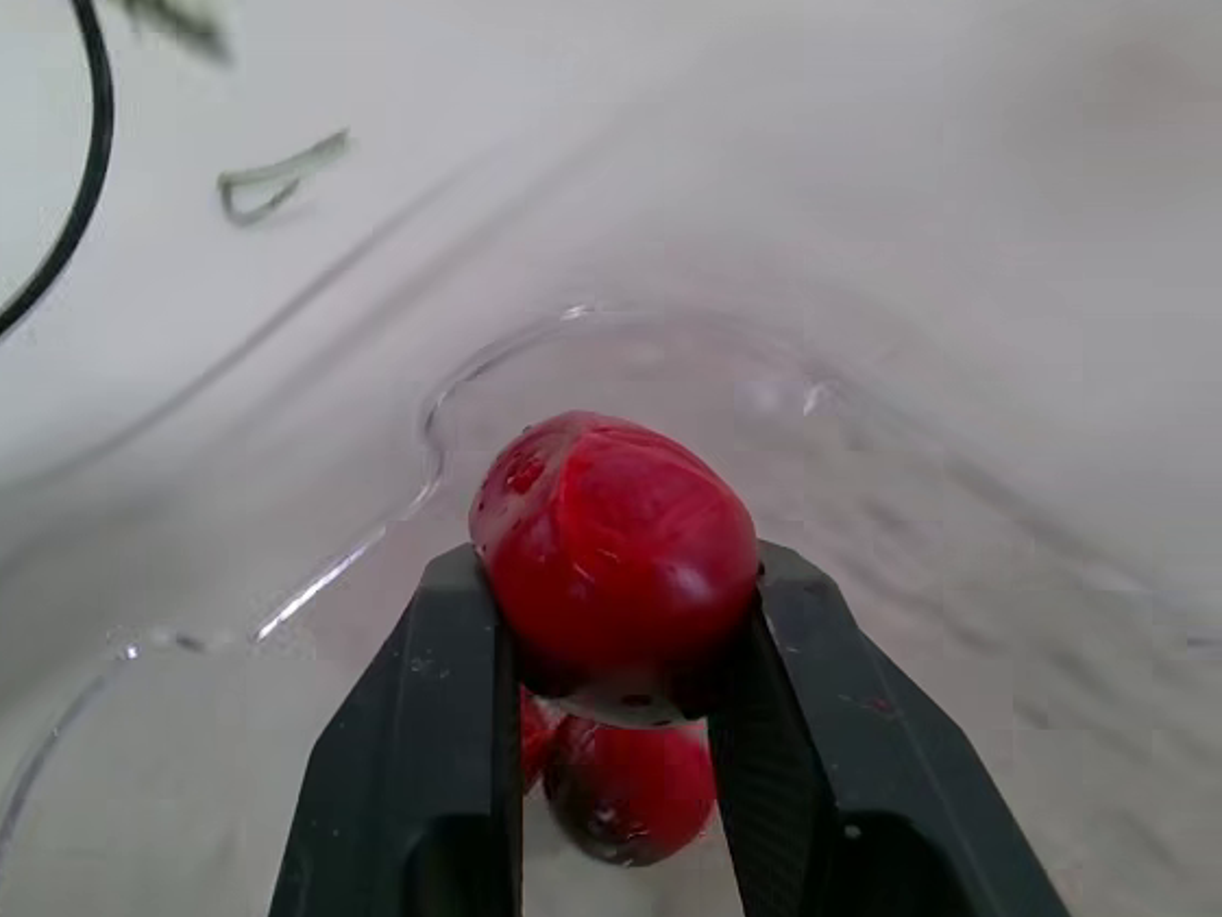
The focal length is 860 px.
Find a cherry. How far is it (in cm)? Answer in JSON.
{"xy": [615, 541], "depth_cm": 7.3}
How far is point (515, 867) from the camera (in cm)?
6.4
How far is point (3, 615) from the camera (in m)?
0.24
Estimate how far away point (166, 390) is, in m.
0.27
